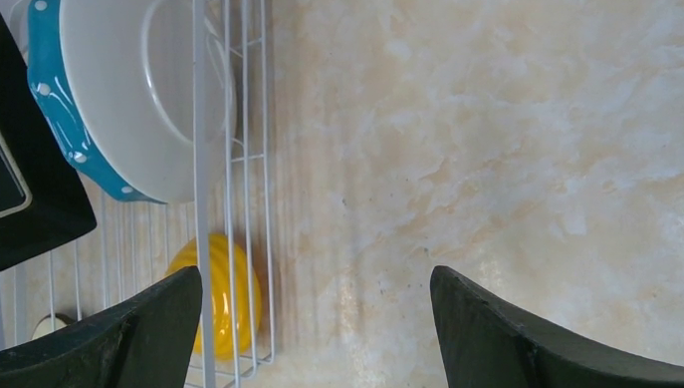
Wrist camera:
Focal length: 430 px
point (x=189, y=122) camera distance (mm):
322
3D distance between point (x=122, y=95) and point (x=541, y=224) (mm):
297
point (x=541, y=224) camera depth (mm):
299
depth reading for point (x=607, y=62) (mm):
285
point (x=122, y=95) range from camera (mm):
285
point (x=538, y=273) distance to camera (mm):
299
